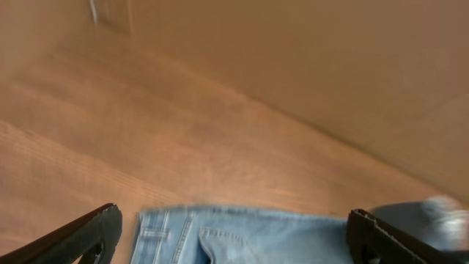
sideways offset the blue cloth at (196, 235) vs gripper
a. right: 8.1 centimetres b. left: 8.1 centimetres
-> b
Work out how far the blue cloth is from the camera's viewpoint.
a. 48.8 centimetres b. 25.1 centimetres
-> a
